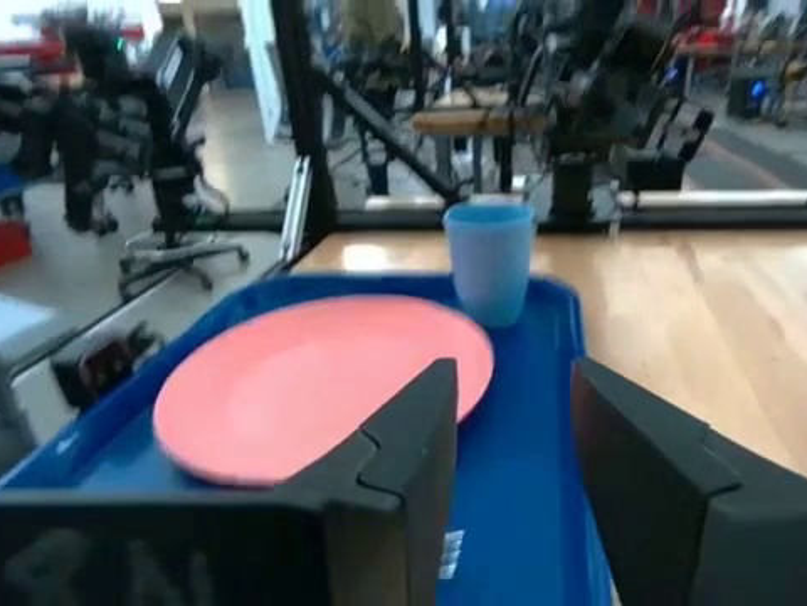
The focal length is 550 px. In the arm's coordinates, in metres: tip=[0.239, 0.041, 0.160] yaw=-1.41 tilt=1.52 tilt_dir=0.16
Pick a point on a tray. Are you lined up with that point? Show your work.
Tray: pixel (532, 556)
Spot straight below the gripper: below the picture
Error right in the picture: about 0.013 m
Error up in the picture: about 0.097 m
Picture right, in the arm's axes = (cos(yaw), sin(yaw)) = (cos(-1.41), sin(-1.41)) = (0.160, -0.987)
Picture up, in the arm's axes = (-sin(yaw), cos(yaw)) = (0.987, 0.160)
Move = error right * picture right + error up * picture up = 0.013 * (0.160, -0.987) + 0.097 * (0.987, 0.160) = (0.098, 0.003) m
Target = tip + move = (0.239, 0.041) + (0.098, 0.003) = (0.337, 0.044) m
Distance to move = sqrt(0.098^2 + 0.003^2) = 0.098 m
Lined up (within 0.02 m)? 0.098 >= 0.02, so no
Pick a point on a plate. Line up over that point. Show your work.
Plate: pixel (273, 393)
Spot straight below the gripper: below the picture
Error right in the picture: about -0.160 m
Error up in the picture: about 0.249 m
Picture right, in the arm's axes = (cos(yaw), sin(yaw)) = (cos(-1.41), sin(-1.41)) = (0.160, -0.987)
Picture up, in the arm's axes = (-sin(yaw), cos(yaw)) = (0.987, 0.160)
Move = error right * picture right + error up * picture up = -0.160 * (0.160, -0.987) + 0.249 * (0.987, 0.160) = (0.220, 0.198) m
Target = tip + move = (0.239, 0.041) + (0.220, 0.198) = (0.459, 0.239) m
Distance to move = sqrt(0.220^2 + 0.198^2) = 0.296 m
Lined up already (within 0.02 m)? 0.296 >= 0.02, so no
